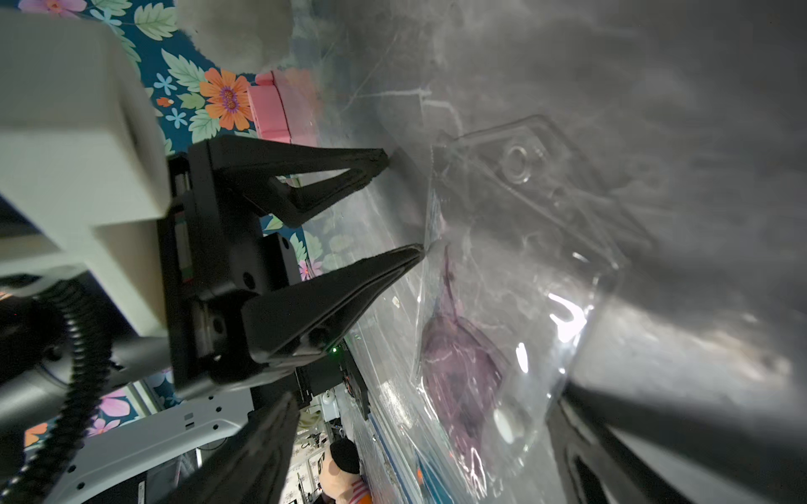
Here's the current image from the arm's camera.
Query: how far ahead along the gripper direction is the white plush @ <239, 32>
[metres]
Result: ~0.157 metres
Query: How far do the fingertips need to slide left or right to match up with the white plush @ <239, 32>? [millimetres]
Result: Left: 117 millimetres
